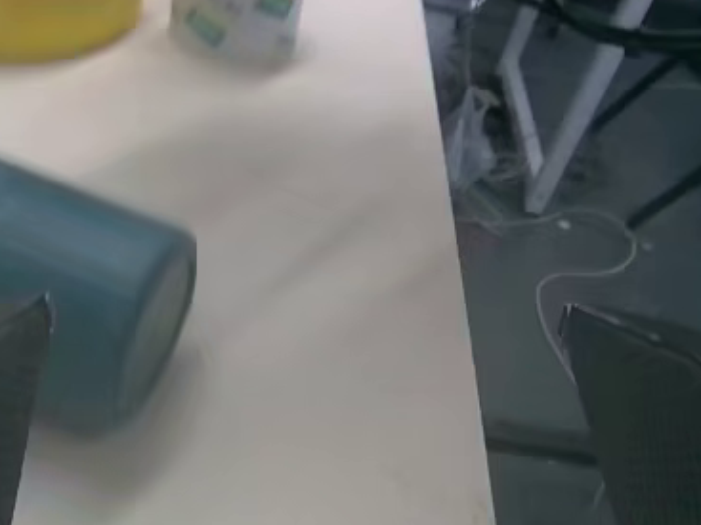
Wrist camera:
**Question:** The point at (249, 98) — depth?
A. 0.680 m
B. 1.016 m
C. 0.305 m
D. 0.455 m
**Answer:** D

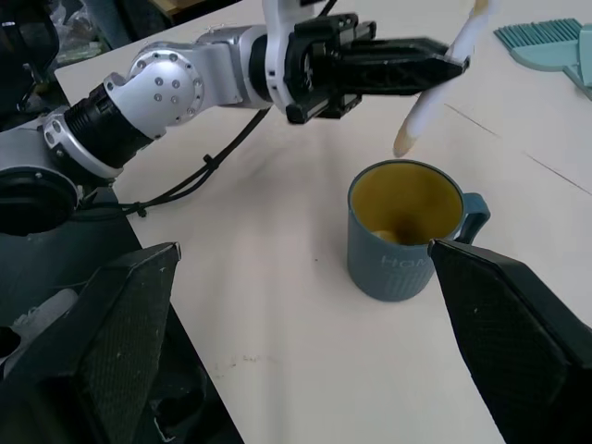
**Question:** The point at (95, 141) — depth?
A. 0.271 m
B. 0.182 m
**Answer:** A

